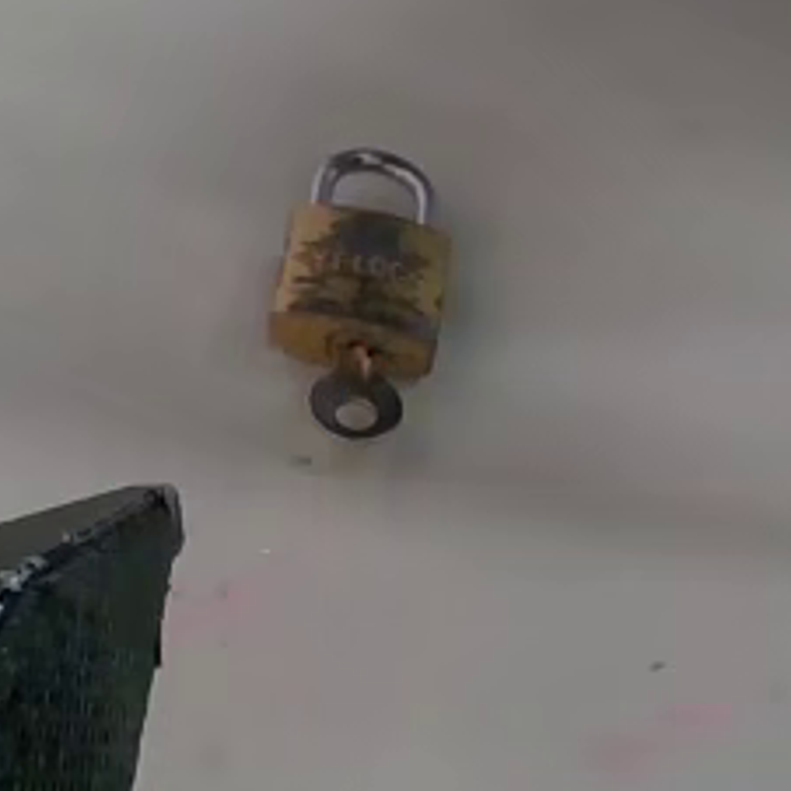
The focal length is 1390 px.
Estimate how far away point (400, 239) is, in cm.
19.3
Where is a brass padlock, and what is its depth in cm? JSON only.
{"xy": [355, 316], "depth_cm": 18.2}
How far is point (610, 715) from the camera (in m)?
0.152
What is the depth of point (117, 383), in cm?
17.8
